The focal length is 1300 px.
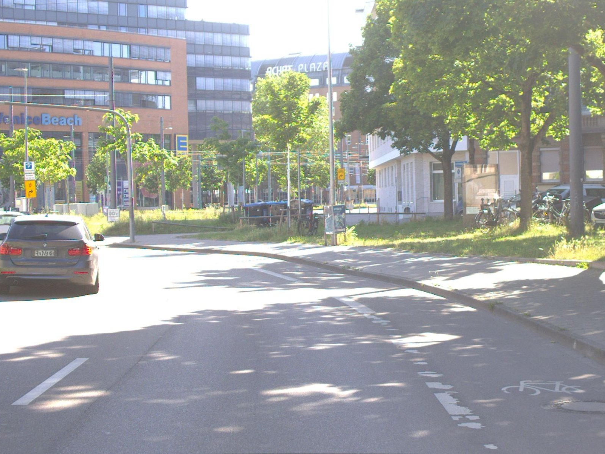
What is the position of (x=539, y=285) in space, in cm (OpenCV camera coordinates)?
(385, 94, 2107)

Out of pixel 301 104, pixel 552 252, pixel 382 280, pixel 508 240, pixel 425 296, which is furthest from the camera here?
pixel 301 104

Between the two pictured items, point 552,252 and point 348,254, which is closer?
point 552,252

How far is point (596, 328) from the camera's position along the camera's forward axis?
14570 millimetres

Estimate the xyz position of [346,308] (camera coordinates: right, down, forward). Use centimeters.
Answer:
(64, 119, 1902)

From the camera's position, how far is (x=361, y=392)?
34.2 ft

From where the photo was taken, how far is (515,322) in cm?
1682

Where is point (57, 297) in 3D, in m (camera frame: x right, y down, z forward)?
(-3.99, 1.13, 21.08)

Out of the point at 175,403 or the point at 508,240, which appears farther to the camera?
the point at 508,240

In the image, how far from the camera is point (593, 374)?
11.7 meters

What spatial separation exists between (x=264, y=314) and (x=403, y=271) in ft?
31.0

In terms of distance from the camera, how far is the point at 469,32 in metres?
21.1

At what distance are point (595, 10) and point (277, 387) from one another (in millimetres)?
13298

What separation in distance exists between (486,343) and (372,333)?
5.71 feet

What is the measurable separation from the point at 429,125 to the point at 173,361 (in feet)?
126

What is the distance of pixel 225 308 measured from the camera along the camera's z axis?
62.1ft

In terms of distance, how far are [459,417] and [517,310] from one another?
8702 millimetres

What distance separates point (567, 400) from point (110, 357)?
15.6 feet

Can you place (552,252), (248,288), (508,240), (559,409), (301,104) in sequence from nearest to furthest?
(559,409), (248,288), (552,252), (508,240), (301,104)

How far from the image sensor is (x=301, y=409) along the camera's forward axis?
960cm

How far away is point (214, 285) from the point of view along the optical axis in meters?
24.7

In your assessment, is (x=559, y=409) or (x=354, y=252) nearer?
(x=559, y=409)

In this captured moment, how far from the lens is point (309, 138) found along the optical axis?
1925 inches
